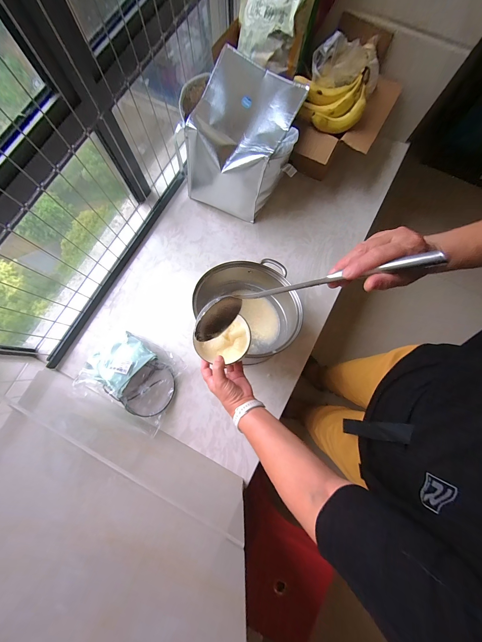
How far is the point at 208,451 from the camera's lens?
762 millimetres

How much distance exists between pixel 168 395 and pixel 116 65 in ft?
2.796

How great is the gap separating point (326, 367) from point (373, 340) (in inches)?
16.79

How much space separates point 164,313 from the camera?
0.866 metres

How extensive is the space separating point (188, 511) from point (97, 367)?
1.470 ft

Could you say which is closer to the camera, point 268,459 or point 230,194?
point 268,459

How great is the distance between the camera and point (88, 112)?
625 millimetres

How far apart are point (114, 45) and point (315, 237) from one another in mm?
733

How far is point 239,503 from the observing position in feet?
1.966

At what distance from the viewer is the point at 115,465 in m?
0.491

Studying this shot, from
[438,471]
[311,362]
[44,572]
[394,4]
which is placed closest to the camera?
[44,572]

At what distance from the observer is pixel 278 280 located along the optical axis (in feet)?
2.422

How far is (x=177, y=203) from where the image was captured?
3.038ft

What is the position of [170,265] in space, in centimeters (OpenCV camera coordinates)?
(-26.1, -20.6, 88.9)

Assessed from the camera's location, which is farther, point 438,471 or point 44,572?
point 438,471

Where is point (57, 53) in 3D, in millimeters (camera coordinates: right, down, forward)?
(-380, -553, 497)

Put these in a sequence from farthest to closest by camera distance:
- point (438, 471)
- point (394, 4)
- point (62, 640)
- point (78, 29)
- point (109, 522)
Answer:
point (394, 4) > point (78, 29) > point (109, 522) > point (438, 471) > point (62, 640)

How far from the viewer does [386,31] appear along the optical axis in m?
0.747

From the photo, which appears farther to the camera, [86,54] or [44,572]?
[86,54]

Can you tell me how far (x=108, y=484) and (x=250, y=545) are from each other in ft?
0.982

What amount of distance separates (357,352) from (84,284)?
1.362 metres

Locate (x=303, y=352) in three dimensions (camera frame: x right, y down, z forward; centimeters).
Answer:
(21.3, 10.9, 82.1)

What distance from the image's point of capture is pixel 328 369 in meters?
1.140
